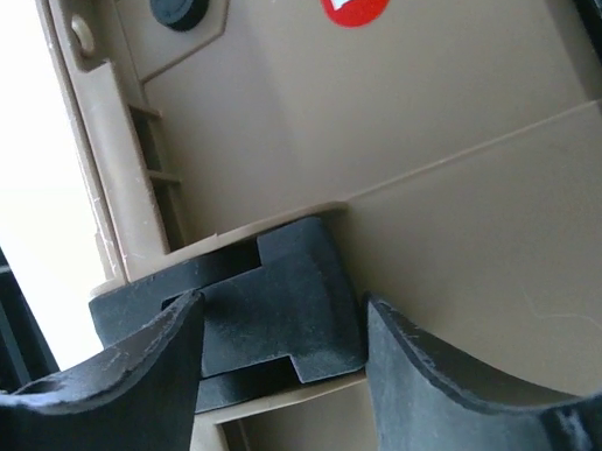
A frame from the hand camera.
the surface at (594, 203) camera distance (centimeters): 15
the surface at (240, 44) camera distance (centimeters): 19
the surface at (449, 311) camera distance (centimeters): 16
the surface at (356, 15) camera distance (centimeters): 17
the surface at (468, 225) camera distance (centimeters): 16
